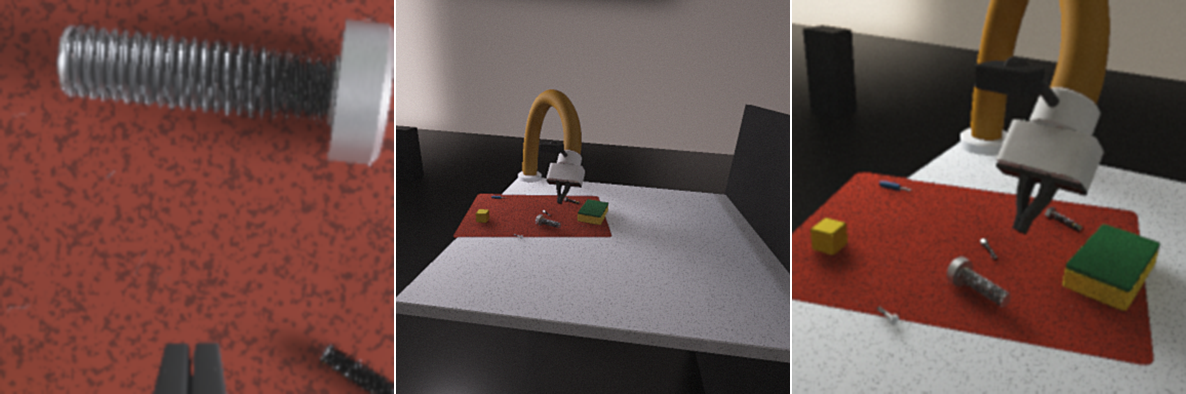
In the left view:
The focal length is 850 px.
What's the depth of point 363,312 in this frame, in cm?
Approx. 19.7 centimeters
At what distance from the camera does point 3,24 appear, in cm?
Approx. 21.7 centimeters
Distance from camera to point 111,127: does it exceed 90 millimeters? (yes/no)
Yes
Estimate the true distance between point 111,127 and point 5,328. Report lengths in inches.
Approx. 2.2 inches
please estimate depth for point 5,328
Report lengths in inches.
Approx. 8.1 inches
